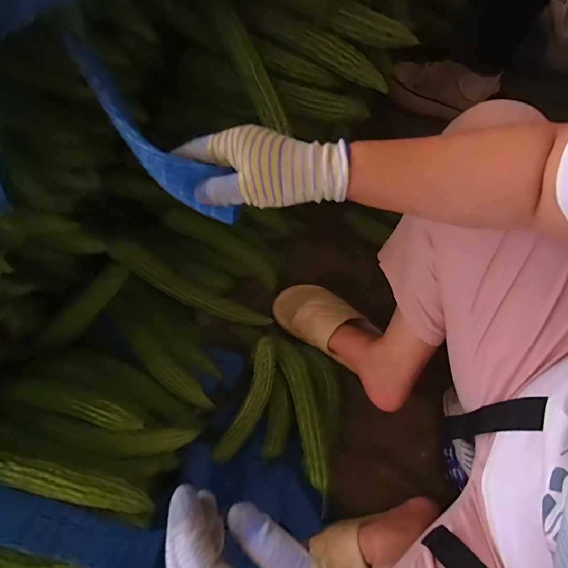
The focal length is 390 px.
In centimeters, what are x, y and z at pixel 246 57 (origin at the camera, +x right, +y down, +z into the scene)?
(-4.7, -28.9, 50.9)

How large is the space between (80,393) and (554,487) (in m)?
0.55

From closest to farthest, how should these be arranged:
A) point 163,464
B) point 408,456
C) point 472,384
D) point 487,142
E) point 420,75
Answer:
point 487,142
point 472,384
point 163,464
point 408,456
point 420,75

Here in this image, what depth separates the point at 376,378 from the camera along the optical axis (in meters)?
0.61

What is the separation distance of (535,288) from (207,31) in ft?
1.72

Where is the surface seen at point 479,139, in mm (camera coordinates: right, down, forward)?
(161, -119, 316)

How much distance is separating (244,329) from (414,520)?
0.38m

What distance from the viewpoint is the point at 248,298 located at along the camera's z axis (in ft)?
2.35

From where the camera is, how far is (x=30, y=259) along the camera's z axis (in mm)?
619

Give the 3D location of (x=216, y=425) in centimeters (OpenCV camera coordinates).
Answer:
(-10.6, 22.8, 63.8)

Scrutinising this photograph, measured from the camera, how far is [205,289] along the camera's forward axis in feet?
2.31

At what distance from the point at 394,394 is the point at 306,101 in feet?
1.47

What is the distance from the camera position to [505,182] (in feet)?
1.04

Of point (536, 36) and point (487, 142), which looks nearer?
point (487, 142)

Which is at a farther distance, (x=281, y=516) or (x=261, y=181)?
(x=281, y=516)

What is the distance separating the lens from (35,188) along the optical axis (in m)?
0.52

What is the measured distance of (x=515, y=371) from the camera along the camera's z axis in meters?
0.42

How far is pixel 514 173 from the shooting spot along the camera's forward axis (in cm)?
31.2

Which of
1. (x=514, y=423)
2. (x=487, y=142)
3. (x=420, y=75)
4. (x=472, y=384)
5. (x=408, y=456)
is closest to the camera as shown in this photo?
(x=487, y=142)

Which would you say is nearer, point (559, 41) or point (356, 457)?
point (356, 457)

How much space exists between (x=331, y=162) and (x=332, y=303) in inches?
14.77

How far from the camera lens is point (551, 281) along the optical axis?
0.37 m

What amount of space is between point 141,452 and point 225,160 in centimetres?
42.2
